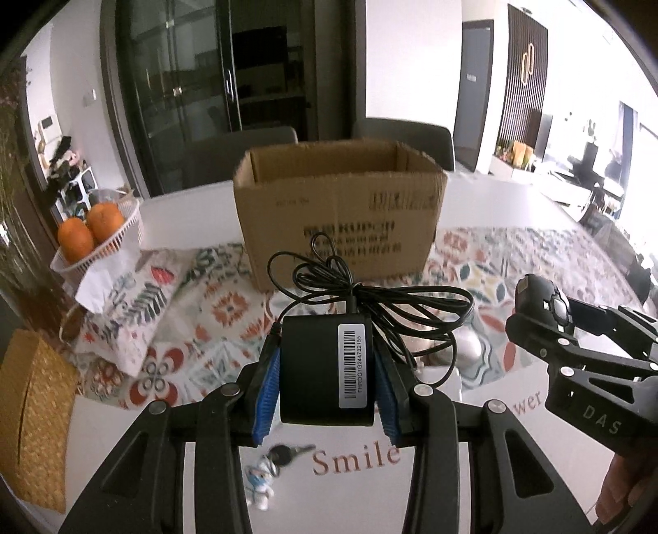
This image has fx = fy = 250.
1. Camera-to-black power adapter located at [326, 369] range, in cm?
10.2 cm
2. What's the camera depth reading for the surface at [230, 339], in cm?
28.1 cm
3. What depth would a depth sensor at the camera report for the surface at [352, 67], in cm?
103.7 cm
4. Say how far the surface at [230, 339] is from the open cardboard box located at [337, 209]. Measure in cm.
19.2 cm
5. How far does the black power adapter located at [326, 369] sit from the surface at [312, 147], in cm?
32.3 cm
